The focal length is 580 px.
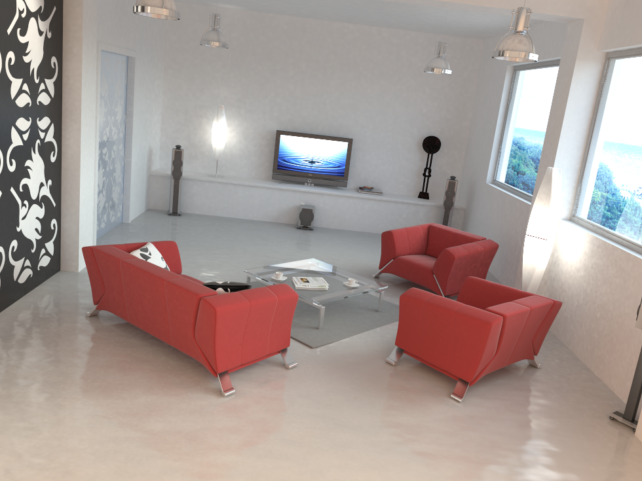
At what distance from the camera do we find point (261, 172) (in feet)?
34.7

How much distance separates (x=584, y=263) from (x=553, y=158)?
123 centimetres

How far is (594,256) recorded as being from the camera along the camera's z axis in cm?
568

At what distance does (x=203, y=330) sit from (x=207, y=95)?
22.7 ft

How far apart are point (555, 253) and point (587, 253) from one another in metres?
0.71

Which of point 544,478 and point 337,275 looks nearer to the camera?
point 544,478

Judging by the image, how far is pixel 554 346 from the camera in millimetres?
6010

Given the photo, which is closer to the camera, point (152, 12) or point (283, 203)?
point (152, 12)

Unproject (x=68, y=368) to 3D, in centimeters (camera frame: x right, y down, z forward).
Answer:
(-192, 98, 440)

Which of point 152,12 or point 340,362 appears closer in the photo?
point 152,12

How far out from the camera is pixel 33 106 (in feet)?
17.9

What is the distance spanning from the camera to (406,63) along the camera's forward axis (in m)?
10.2

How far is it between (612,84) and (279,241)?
497 centimetres

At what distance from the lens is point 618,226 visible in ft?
18.2

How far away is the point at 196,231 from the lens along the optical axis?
8944 millimetres

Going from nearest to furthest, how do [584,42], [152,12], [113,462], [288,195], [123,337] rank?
[113,462] < [152,12] < [123,337] < [584,42] < [288,195]

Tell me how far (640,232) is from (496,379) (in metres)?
1.84

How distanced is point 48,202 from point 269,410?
137 inches

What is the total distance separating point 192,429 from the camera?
3824mm

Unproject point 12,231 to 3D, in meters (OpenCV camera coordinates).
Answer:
(-2.83, -0.08, 5.31)

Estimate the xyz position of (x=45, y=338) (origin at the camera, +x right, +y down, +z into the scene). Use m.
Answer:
(-2.30, 0.82, 4.85)

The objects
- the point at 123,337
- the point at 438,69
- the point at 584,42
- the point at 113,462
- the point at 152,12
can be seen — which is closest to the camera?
the point at 113,462

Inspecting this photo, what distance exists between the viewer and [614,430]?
4462mm
